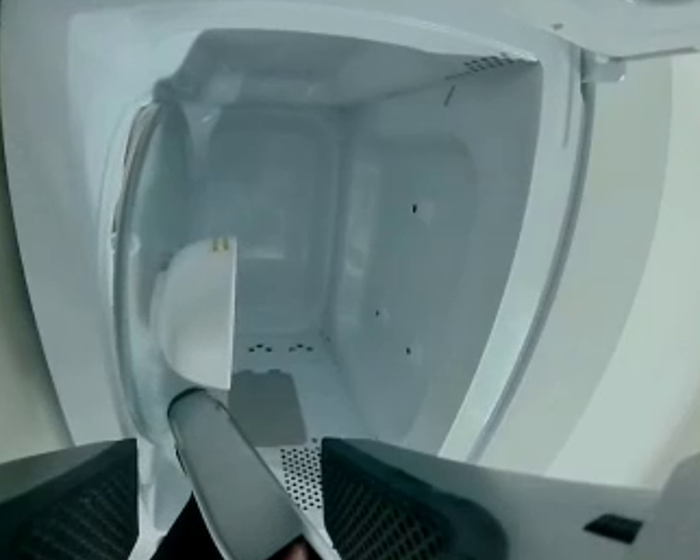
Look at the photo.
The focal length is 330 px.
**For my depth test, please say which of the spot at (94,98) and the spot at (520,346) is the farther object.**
spot at (520,346)

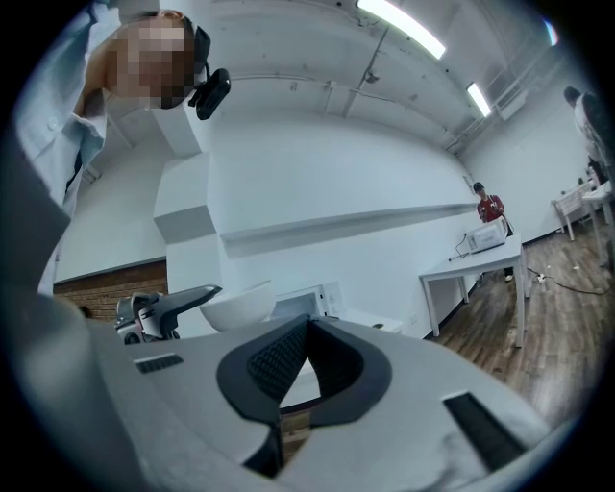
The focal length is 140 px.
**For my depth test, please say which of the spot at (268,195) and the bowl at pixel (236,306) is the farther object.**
spot at (268,195)

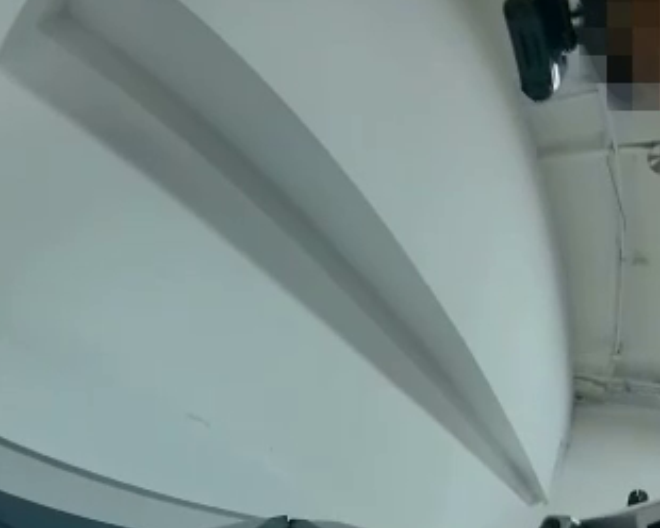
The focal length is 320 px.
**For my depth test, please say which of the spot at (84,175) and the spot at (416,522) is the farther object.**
spot at (416,522)

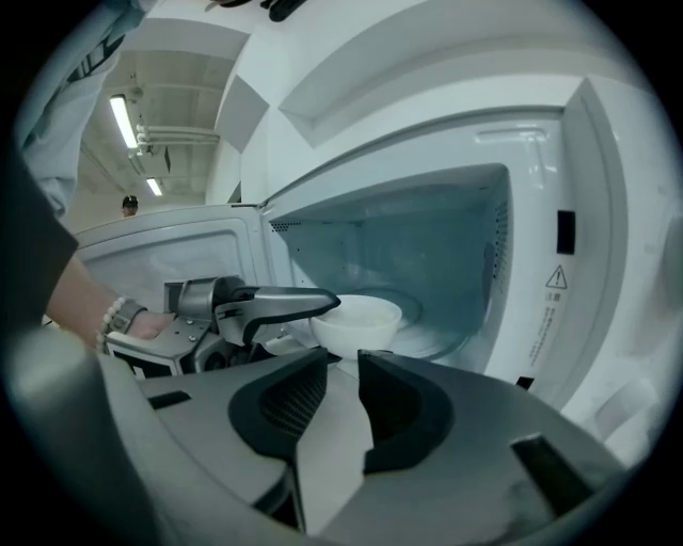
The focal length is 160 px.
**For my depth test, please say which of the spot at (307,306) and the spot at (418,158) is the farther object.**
spot at (307,306)

